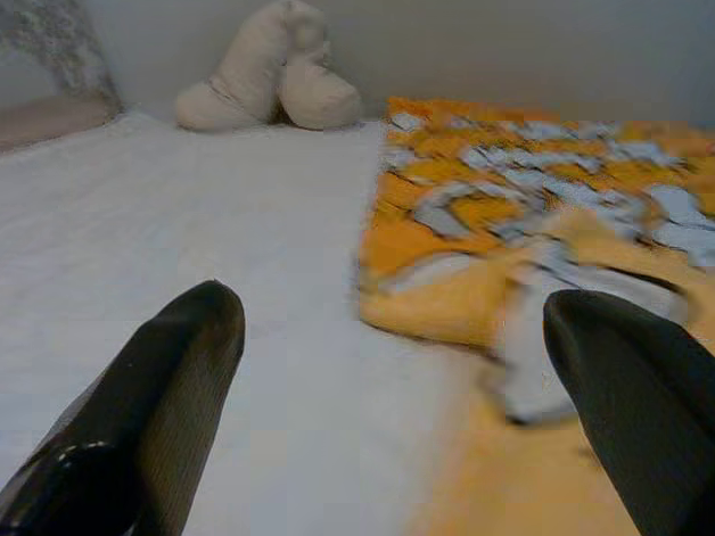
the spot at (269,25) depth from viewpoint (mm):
1066
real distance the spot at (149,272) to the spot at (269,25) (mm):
813
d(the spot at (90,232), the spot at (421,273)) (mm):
420
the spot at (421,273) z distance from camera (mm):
453
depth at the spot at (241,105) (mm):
1099
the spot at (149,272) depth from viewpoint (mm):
487
